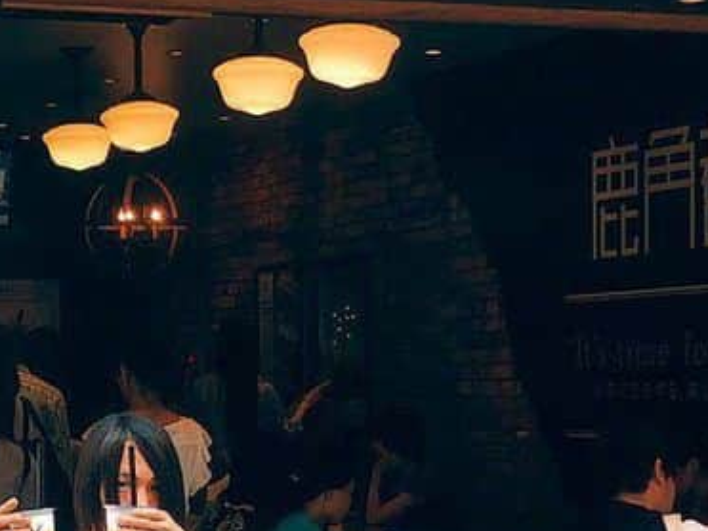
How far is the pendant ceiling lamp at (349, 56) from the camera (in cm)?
787.1
